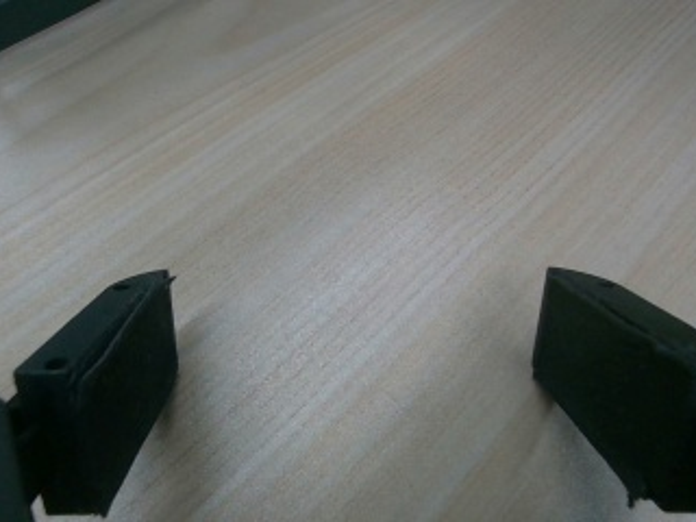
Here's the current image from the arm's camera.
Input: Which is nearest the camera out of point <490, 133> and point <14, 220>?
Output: point <14, 220>
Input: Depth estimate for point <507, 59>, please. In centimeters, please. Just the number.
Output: 15.9
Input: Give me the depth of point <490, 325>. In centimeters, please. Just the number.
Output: 11.2
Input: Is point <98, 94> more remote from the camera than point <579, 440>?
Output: yes
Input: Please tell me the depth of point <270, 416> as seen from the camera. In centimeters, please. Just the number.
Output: 9.8
